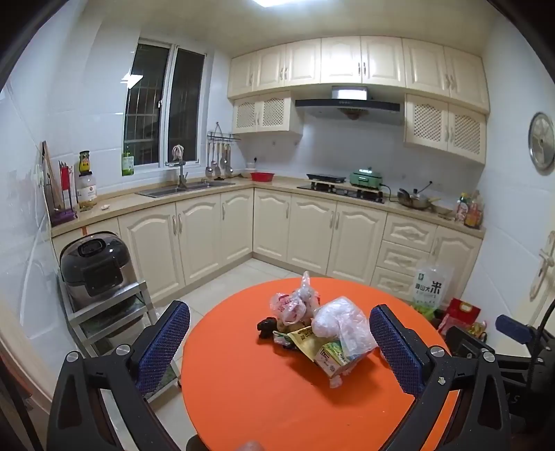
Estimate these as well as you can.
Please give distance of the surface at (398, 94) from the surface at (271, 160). ~1.48 meters
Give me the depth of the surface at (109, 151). ~1.32 meters
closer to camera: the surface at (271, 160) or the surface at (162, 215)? The surface at (162, 215)
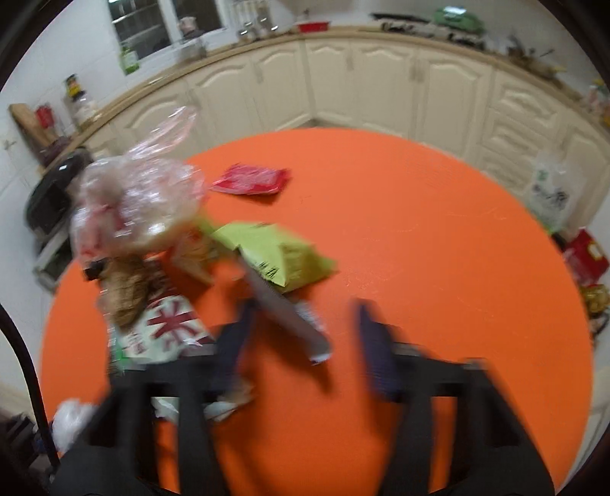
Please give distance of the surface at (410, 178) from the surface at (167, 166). ~0.19 meters
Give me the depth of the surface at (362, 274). ~0.14 meters
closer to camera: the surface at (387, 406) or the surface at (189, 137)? The surface at (387, 406)
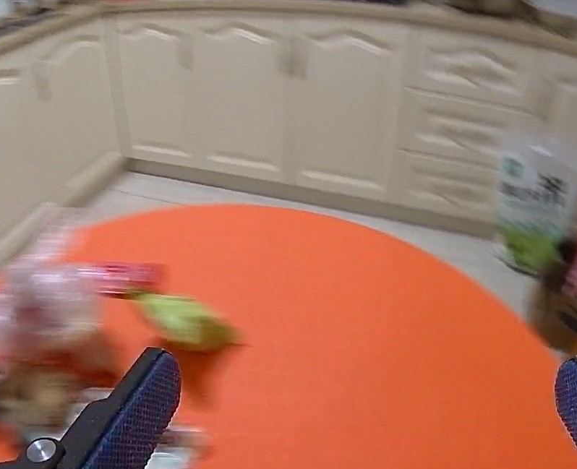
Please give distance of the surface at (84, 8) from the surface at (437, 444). ~1.86 meters
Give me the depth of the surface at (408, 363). ~0.29 meters
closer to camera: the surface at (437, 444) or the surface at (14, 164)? The surface at (437, 444)
